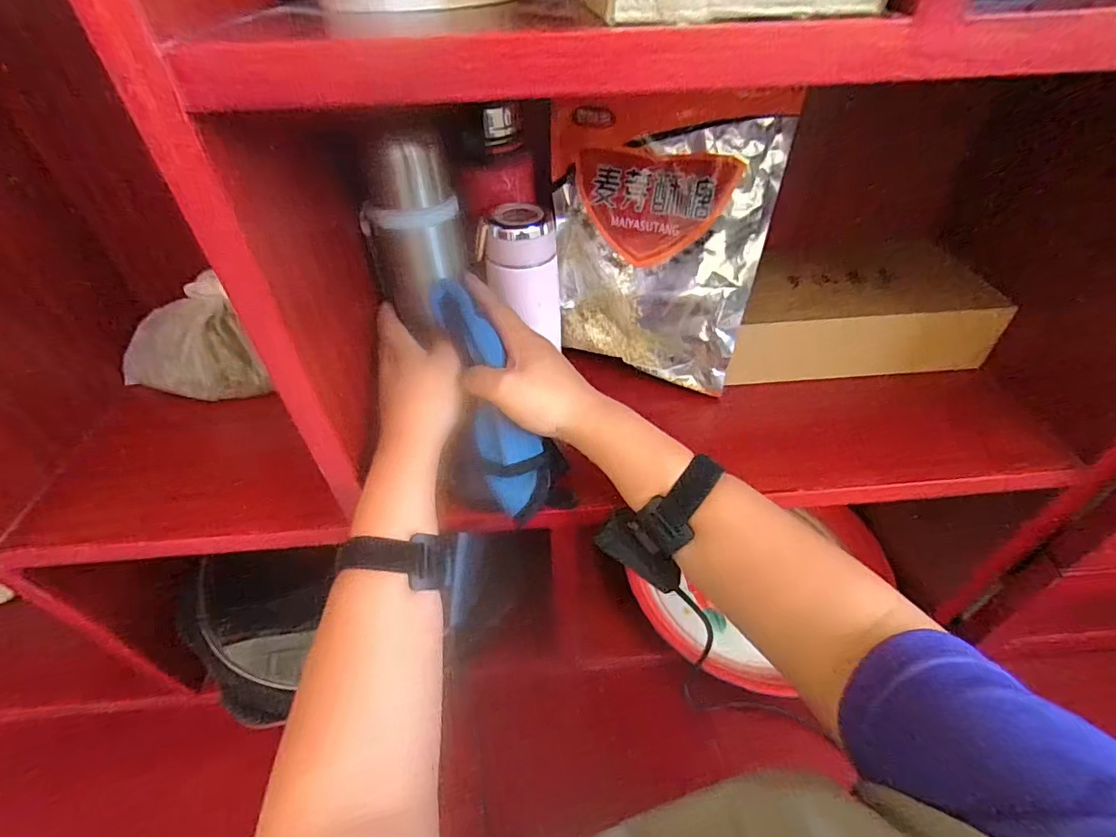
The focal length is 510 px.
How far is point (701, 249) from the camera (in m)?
0.446
